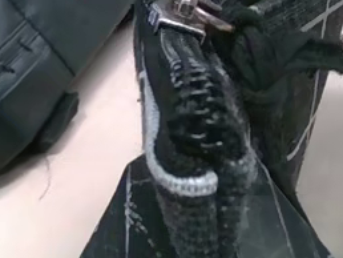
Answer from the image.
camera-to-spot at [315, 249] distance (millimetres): 68
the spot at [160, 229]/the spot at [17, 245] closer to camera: spot at [160, 229]
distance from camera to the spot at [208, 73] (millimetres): 69
